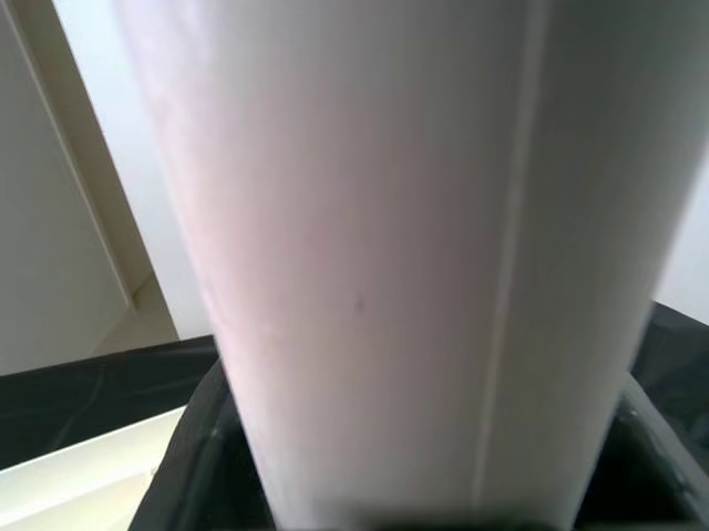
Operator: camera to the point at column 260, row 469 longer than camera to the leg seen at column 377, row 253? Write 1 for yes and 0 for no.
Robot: 1
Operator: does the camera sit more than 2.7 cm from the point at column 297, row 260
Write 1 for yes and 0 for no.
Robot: 1
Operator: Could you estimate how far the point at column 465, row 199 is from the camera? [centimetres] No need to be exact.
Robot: 4 cm
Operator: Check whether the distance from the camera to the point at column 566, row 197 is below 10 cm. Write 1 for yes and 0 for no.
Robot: 1
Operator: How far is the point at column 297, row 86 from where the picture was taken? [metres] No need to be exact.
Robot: 0.04 m
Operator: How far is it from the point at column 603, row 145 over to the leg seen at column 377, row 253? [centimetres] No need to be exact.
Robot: 2 cm
